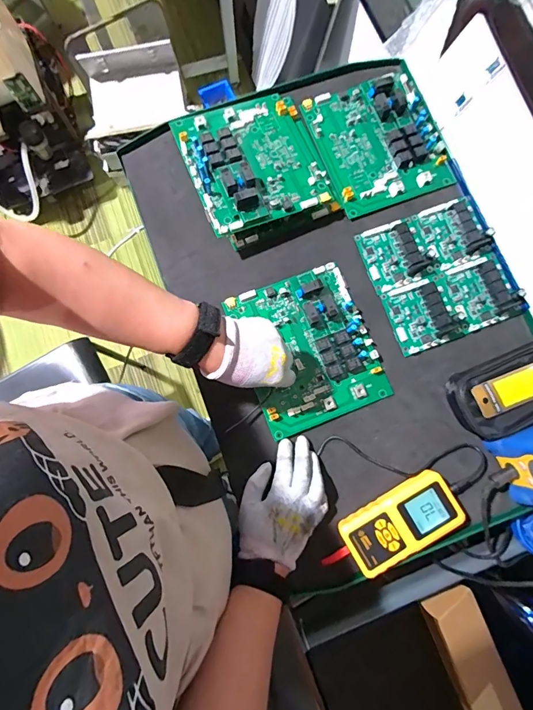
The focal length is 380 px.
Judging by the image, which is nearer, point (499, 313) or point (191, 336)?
point (191, 336)

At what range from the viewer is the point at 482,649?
0.533 metres

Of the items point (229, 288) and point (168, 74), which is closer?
point (229, 288)

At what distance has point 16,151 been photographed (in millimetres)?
1266

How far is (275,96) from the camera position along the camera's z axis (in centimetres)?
56.5

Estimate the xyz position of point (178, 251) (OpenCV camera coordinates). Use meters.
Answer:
(-0.127, -0.149, 0.540)

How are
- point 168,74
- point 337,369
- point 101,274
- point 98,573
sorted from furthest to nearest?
point 168,74 → point 337,369 → point 101,274 → point 98,573

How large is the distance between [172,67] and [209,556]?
1.281 m

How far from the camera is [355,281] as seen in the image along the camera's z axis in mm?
534

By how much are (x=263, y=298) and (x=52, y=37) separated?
1915 millimetres

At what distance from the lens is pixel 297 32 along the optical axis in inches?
45.74

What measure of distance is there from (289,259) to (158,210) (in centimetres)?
20.5

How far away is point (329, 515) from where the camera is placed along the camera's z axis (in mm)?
486

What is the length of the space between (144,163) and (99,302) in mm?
336

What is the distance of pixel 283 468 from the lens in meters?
0.465

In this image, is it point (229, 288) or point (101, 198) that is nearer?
point (229, 288)

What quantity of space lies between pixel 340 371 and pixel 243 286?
0.180m

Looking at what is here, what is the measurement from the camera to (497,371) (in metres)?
0.478

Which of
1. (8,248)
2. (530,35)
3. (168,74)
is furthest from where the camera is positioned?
(168,74)

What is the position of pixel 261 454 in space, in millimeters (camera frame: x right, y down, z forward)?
(-7, 128, 487)

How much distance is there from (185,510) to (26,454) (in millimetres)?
183

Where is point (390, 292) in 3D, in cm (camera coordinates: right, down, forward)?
(17.5, -8.8, 53.0)

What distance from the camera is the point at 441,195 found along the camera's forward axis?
551 millimetres
